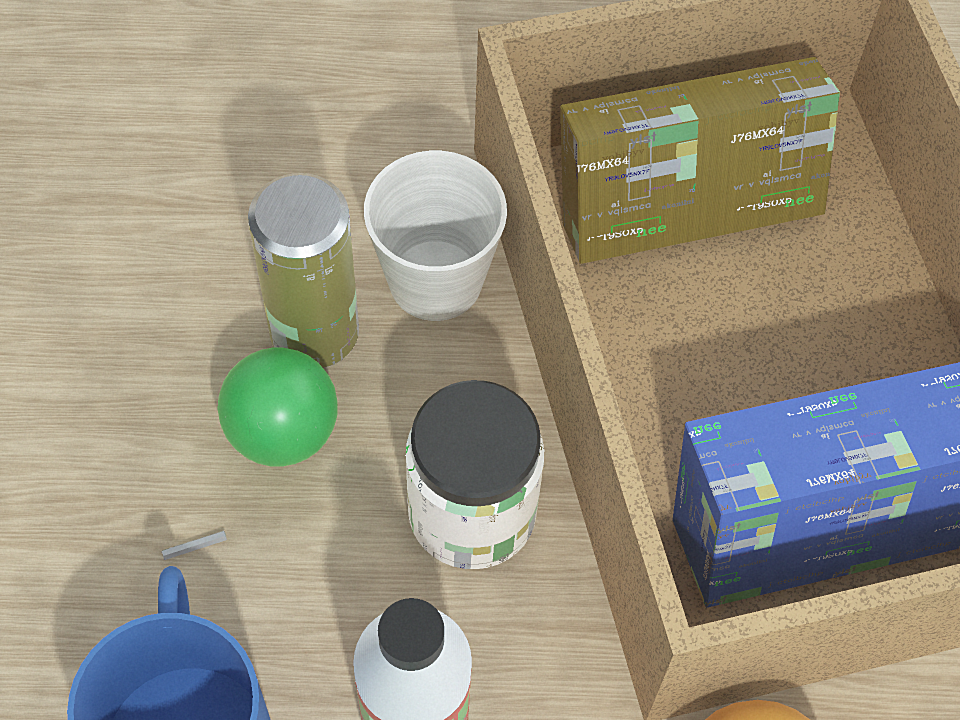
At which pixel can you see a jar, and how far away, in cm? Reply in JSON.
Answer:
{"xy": [474, 474], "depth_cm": 83.1}

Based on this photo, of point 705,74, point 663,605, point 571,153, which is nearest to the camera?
point 663,605

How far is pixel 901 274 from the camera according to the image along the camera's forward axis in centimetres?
100.7

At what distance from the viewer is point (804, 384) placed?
0.970 m

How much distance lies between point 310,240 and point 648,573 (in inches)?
9.64

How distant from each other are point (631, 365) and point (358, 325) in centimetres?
16.3

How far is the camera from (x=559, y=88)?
99.1 cm

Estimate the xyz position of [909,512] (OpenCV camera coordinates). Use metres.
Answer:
(0.226, 0.080, 0.865)

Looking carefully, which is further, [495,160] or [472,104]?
[472,104]

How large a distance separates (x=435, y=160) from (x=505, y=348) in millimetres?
119

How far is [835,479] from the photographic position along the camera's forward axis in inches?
32.69

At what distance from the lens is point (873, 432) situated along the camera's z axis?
0.848m

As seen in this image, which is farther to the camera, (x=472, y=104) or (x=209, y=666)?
(x=472, y=104)

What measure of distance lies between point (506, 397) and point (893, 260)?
30.0 centimetres

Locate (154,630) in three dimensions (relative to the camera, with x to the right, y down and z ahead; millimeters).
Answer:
(-162, 135, 821)

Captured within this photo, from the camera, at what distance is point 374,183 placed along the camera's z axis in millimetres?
938

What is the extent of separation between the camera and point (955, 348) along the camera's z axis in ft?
3.227

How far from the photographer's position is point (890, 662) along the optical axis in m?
0.891
